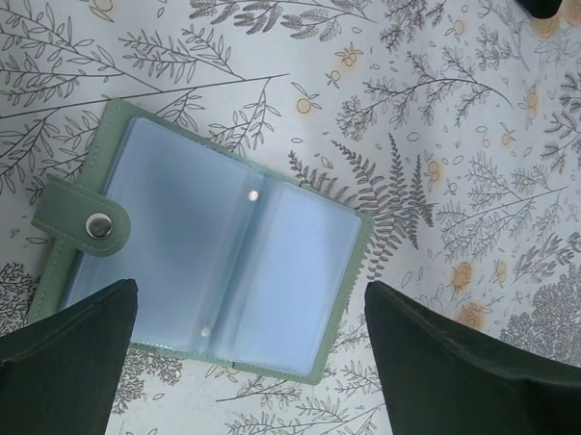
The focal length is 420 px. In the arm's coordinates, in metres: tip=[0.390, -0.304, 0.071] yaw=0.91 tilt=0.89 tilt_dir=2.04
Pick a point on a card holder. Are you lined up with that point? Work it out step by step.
Card holder: at (239, 249)
Where the gripper would land, going straight down: (196, 264)
Gap right in the picture ≈ 0.023 m
Gap up in the picture ≈ 0.006 m
Picture right, in the arm's axes = (cos(yaw), sin(yaw)) = (cos(0.91), sin(0.91)) = (0.614, 0.790)
Picture up, in the arm's axes = (-sin(yaw), cos(yaw)) = (-0.790, 0.614)
Move = gap right × picture right + gap up × picture up = 0.023 × (0.614, 0.790) + 0.006 × (-0.790, 0.614) = (0.009, 0.022) m
Goal = tip + move = (0.390, -0.304) + (0.009, 0.022) = (0.399, -0.282) m
Distance to move = √(0.009² + 0.022²) = 0.024 m
Lined up (within 0.02 m)? 0.024 ≥ 0.02, so no
